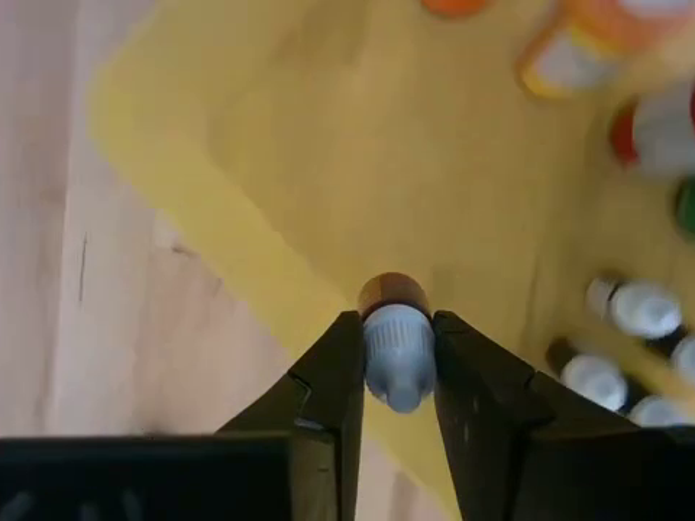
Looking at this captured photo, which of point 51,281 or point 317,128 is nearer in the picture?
point 317,128

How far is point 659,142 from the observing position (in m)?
0.154

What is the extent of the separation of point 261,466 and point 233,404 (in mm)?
208

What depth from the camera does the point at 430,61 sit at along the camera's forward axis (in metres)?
0.198

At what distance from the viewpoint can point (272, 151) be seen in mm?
212

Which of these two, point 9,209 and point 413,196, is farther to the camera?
point 9,209

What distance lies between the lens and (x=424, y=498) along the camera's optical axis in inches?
8.74

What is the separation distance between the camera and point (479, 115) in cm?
19.8

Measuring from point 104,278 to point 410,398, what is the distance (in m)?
0.191

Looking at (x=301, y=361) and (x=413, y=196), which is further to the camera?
(x=413, y=196)

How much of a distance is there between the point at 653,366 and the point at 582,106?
11.6 cm

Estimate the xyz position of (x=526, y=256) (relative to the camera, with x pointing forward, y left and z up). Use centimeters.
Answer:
(20.2, -7.8, 0.2)

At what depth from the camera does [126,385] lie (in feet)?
0.774

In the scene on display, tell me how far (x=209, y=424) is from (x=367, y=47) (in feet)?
0.625

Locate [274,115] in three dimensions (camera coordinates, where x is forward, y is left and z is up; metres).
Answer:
(0.210, 0.032, 0.064)

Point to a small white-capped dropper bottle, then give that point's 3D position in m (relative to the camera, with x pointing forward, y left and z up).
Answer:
[394,348], at (0.096, -0.010, -0.018)

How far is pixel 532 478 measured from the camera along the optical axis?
0.060 meters

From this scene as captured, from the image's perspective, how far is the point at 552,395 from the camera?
0.068 metres
